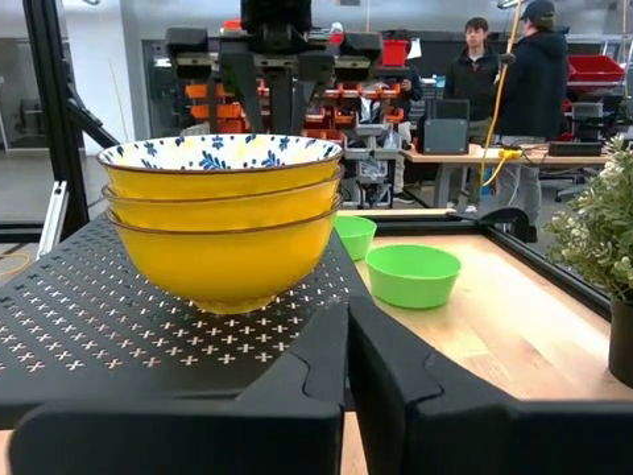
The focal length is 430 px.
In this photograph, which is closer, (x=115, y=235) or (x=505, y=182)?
(x=115, y=235)

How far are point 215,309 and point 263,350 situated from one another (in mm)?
43

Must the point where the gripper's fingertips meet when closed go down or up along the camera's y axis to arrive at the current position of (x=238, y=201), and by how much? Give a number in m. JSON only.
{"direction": "up", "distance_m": 0.034}

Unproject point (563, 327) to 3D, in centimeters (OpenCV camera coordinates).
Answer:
(28.7, 10.5, 50.6)

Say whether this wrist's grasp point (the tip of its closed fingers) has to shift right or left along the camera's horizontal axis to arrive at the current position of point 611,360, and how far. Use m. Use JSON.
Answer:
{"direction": "right", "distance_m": 0.278}

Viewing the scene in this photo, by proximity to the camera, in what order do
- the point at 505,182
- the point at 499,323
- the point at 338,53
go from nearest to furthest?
the point at 338,53
the point at 499,323
the point at 505,182

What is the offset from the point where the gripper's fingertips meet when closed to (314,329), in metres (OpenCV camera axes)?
(-0.006, -0.002, -0.026)

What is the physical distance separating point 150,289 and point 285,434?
24.5cm

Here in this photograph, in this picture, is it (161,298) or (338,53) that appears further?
(338,53)

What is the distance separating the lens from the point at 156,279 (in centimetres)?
20.0

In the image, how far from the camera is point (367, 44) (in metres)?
0.394

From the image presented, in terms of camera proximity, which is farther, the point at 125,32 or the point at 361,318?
the point at 125,32

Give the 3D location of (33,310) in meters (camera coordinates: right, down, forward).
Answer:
(-0.155, 0.040, 0.224)

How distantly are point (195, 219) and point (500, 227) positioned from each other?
787 mm

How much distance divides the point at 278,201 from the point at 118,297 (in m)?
0.130

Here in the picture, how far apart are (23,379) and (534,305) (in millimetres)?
563

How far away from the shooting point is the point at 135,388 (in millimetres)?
168

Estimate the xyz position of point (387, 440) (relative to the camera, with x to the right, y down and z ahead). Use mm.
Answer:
(12, 33, 71)

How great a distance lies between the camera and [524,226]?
2.752ft

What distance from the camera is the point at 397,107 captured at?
3.068 metres

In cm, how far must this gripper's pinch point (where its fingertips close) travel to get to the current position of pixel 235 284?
9.7

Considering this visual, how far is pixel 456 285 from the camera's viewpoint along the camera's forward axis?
24.26 inches

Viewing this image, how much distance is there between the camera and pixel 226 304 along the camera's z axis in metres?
0.221

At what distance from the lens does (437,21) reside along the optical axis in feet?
14.985

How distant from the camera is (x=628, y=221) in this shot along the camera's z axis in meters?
0.343

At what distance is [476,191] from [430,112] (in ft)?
2.142

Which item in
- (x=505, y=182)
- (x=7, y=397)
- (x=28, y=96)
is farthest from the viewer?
(x=28, y=96)
